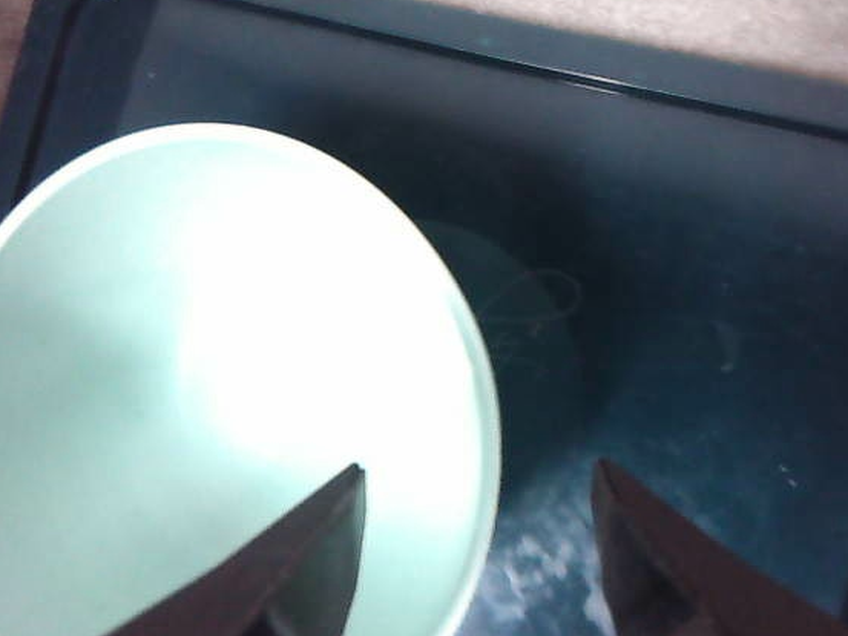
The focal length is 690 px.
**Determine if the tray located at (707, 259) sits right or left of the bowl located at (203, 380) in the picture.
(A) right (B) left**
A

**For moving the tray located at (707, 259) to the bowl located at (203, 380), state the direction in the image: up or down.
(A) up (B) down**
B

